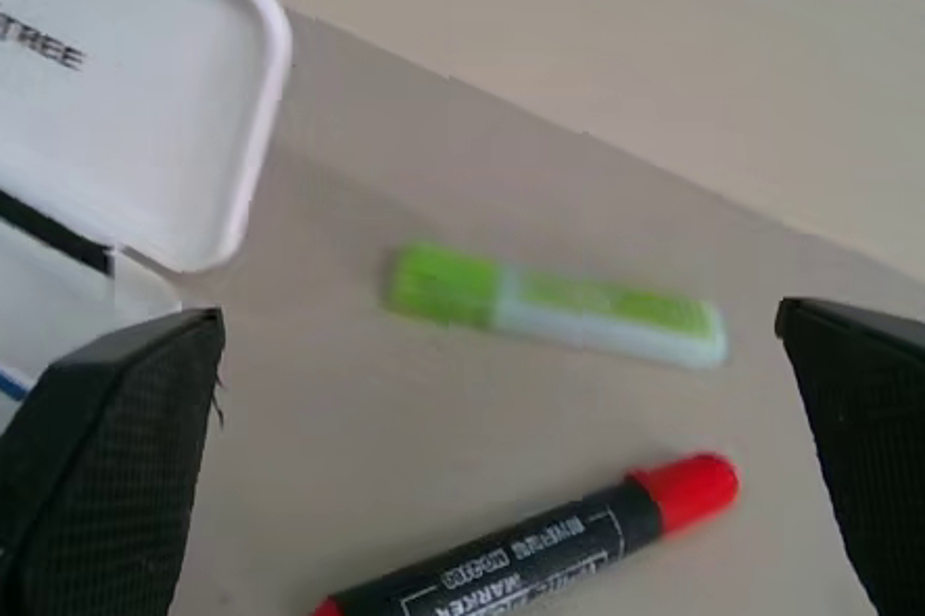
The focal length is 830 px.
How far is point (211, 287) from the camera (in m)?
0.265
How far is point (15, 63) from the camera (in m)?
0.258
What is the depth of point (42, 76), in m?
0.256
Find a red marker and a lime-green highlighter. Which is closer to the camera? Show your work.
Red marker: pixel (520, 571), depth ~ 20.2 cm
Lime-green highlighter: pixel (556, 305), depth ~ 27.2 cm
Compare the depths: 20.2 < 27.2
Answer: red marker
